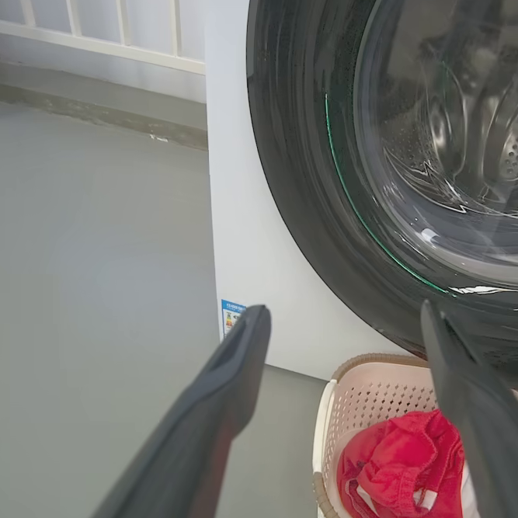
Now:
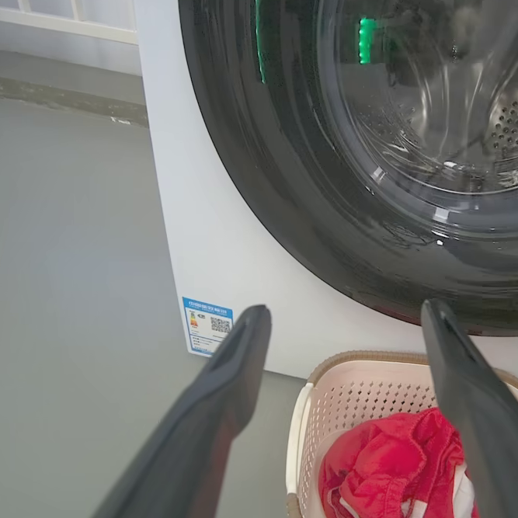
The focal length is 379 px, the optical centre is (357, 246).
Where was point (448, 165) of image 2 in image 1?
[463, 190]
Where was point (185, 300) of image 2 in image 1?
[224, 303]
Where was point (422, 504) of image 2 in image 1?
[432, 493]
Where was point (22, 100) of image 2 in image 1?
[67, 116]
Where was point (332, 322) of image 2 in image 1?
[354, 326]
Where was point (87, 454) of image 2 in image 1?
[126, 438]
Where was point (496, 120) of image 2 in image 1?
[510, 149]
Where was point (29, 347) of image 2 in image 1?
[75, 340]
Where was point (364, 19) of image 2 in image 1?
[395, 62]
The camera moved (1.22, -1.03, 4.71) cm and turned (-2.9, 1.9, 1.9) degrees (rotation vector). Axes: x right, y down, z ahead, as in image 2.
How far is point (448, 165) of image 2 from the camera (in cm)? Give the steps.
Match in image 1: (463, 190)
Lens distortion: small
Without the rotation = (463, 190) rotated by (2.9, -1.9, -1.9) degrees = (448, 168)
Disparity in y = 168 − 165 = 3 px, too small to triangulate
Depth ≈ 33.2 cm
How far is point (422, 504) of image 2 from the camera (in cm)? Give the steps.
Match in image 1: (432, 493)
Lens distortion: small
Without the rotation = (432, 493) rotated by (2.9, -1.9, -1.9) degrees = (424, 463)
Disparity in y = 463 − 504 = -41 px
Pixels from centre = 463 − 246 = 217 px
Depth = (focal length × move down − pixels from centre × move ahead) / disparity = (379 × (-1.03) − 217 × 4.71) / (-41) = (-390.37 − 1022.07) / (-41) = -1412.44 / (-41) = 34.4 cm
